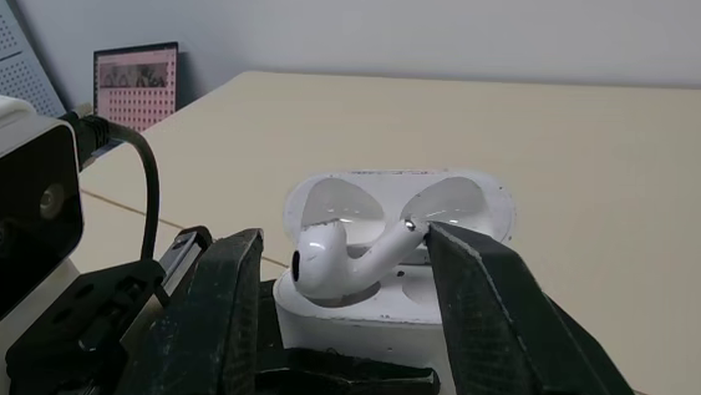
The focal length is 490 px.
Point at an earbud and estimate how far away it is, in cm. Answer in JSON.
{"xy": [325, 273], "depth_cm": 10.2}
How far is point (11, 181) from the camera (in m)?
0.110
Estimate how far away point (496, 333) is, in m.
0.066
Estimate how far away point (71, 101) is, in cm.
138.8
